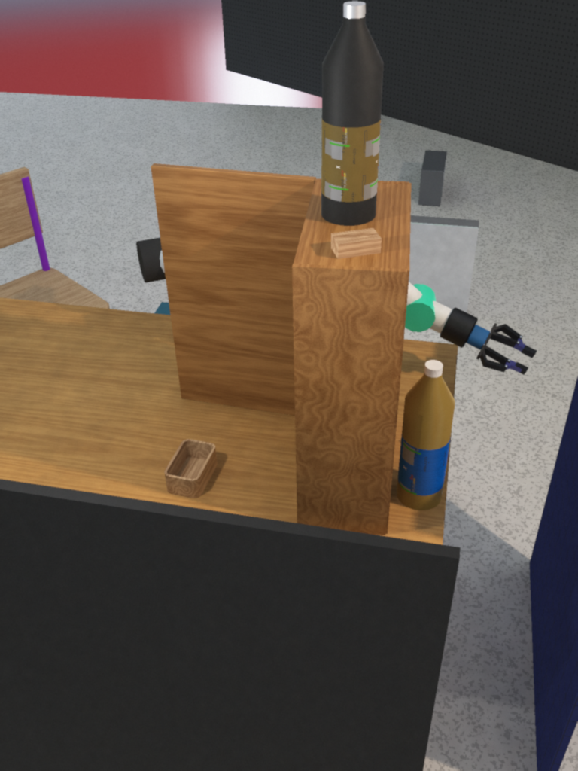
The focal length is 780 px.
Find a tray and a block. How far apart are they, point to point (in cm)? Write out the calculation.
Tray: pixel (190, 468), depth ≈ 158.1 cm
Block: pixel (356, 243), depth ≈ 112.6 cm
Difference across the image ≈ 48.0 cm
Depth difference = 158.1 - 112.6 = 45.5 cm
Distance = √(difference across the image² + depth difference²) = √(48.0² + 45.5²) = 66.1 cm
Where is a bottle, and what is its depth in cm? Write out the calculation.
Position in the image: (425, 440)
Edge pixels: (402, 432), (449, 438)
Apparent span = √((449 - 402)² + (438 - 432)²) = 47 px
Actual span ≈ 8.4 cm
Distance = focal length × actual span / apparent span = 780 × 8.4 / 47 = 139.4 cm
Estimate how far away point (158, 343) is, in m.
1.949
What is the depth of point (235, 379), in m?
1.690
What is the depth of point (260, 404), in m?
1.716
